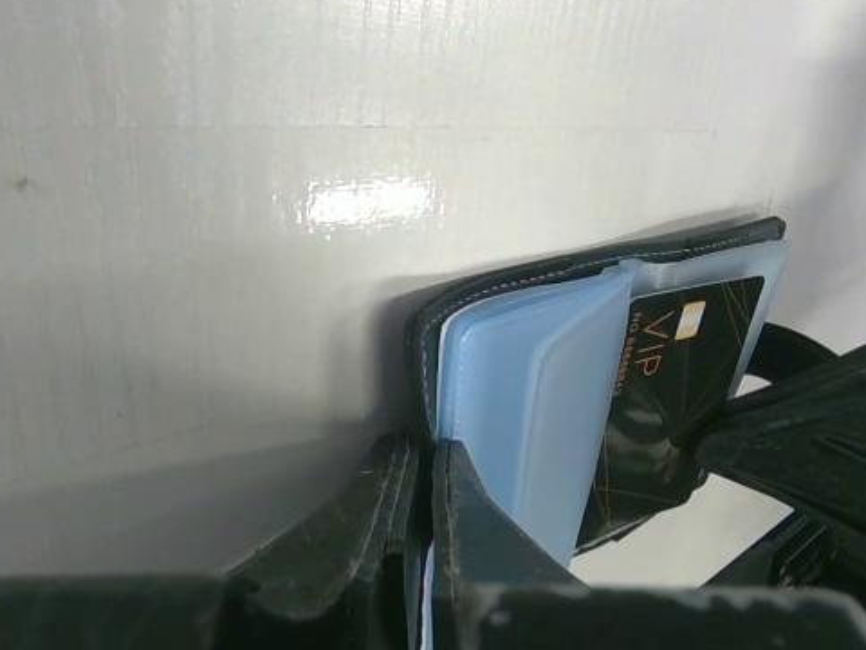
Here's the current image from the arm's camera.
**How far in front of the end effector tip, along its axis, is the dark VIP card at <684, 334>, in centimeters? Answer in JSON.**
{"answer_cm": 4.8}

